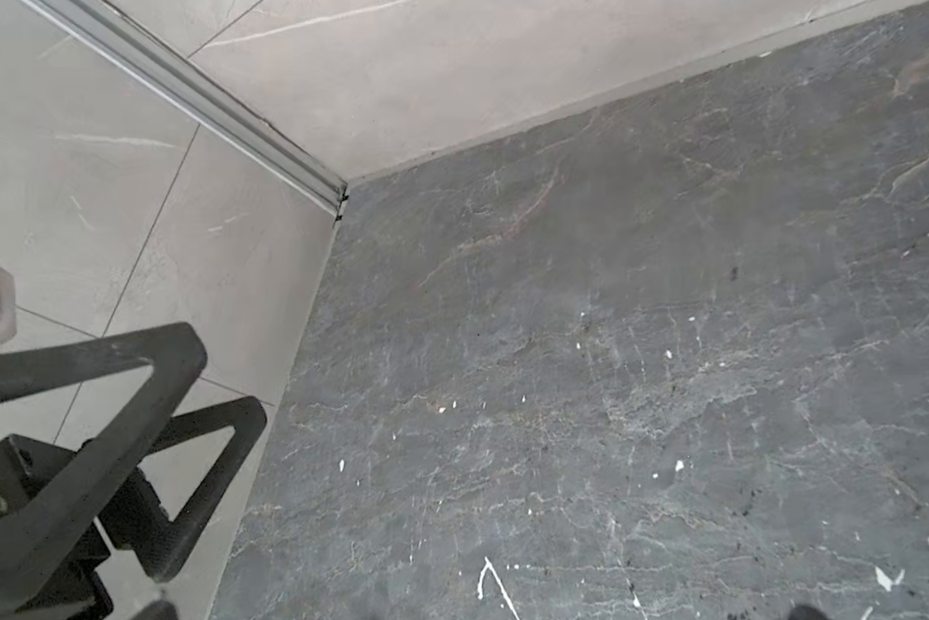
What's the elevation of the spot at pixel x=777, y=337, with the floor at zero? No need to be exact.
0 millimeters
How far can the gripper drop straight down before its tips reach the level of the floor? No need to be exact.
275 millimeters
